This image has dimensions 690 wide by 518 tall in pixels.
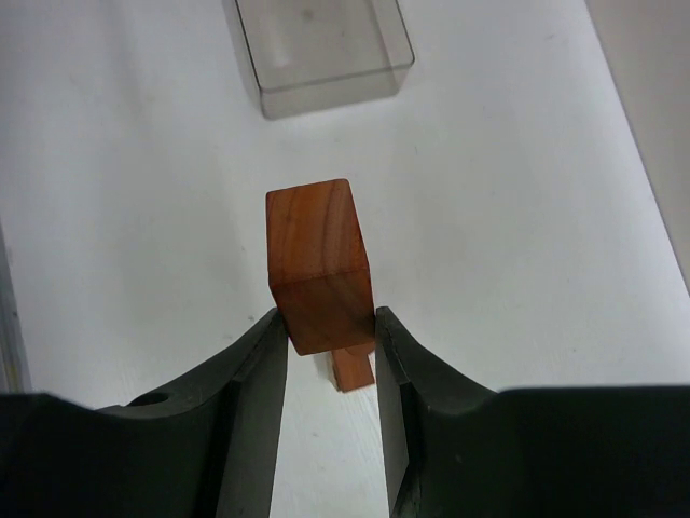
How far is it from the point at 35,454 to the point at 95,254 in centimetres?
44.0

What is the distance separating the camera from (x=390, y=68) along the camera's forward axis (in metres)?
0.431

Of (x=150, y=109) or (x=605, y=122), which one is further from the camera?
(x=605, y=122)

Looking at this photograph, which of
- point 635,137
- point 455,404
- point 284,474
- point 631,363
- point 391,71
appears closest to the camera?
point 455,404

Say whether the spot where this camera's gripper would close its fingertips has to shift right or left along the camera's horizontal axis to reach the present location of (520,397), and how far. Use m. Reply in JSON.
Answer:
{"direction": "right", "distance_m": 0.020}

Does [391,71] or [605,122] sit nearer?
[391,71]

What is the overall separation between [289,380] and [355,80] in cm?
31.0

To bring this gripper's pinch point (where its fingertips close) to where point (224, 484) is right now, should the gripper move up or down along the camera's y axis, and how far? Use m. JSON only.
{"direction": "down", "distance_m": 0.018}

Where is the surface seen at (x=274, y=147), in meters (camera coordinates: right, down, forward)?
(-0.077, -0.122, 0.452)

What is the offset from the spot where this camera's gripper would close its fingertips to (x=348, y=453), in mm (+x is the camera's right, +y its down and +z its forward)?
(7, 170, 269)

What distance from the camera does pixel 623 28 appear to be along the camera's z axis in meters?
0.490

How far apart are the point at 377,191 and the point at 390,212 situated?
26 mm

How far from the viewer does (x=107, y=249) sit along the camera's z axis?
0.415 metres

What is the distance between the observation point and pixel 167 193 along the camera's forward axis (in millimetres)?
430

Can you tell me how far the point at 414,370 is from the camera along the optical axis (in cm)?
9.0

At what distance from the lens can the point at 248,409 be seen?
8.7 cm

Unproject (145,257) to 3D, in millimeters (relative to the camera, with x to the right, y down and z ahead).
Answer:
(-200, -5, 418)

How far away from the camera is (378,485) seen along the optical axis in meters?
0.417

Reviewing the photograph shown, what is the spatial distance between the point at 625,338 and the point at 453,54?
0.380 m

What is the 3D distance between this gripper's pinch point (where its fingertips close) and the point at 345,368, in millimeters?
218

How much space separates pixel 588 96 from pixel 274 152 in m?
0.384

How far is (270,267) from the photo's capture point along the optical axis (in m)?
0.128

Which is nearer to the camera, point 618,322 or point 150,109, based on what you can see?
point 150,109

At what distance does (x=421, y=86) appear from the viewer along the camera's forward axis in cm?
48.5

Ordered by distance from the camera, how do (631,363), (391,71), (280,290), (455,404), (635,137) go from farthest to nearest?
(635,137), (631,363), (391,71), (280,290), (455,404)

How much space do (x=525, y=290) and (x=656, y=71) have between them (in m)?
0.283

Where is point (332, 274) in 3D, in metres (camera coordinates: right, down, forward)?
(-0.004, 0.004, 0.126)
